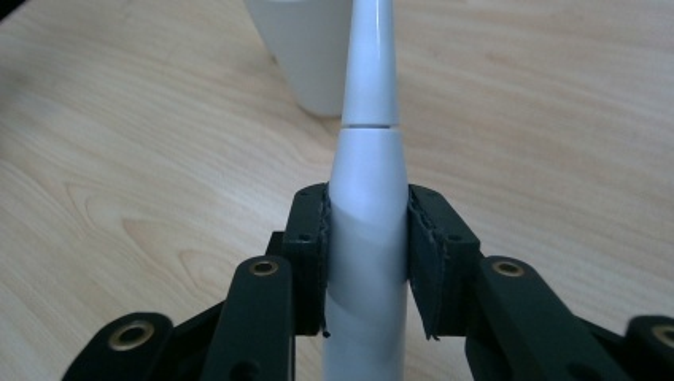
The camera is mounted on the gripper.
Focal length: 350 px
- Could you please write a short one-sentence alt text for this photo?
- A black robotic gripper holds a smooth white tapered handle above a light wood-grain surface.
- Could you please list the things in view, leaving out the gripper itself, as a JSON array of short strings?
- ["white tapered handle", "white cup-like container", "light wood-grain surface"]
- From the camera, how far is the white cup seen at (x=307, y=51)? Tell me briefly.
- The depth is 19.5 centimetres.
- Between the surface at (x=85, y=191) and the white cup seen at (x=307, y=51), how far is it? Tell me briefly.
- Just about 20.2 centimetres.
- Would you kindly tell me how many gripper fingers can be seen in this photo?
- Two gripper fingers
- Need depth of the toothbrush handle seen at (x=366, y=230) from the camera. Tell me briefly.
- Roughly 8.8 centimetres from the viewpoint.
